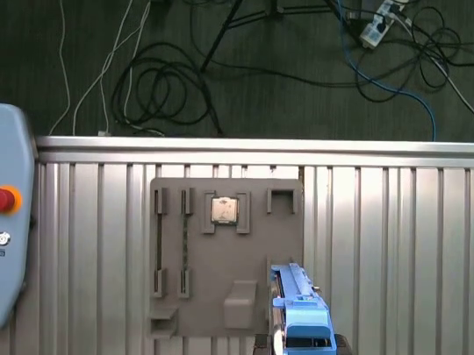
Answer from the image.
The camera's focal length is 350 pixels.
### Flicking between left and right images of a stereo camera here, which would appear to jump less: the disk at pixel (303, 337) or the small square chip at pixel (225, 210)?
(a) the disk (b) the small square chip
(b)

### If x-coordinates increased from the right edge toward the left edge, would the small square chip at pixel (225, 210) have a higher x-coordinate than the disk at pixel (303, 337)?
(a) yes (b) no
(a)

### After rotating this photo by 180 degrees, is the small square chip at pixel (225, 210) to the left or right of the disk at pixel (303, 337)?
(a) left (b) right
(b)

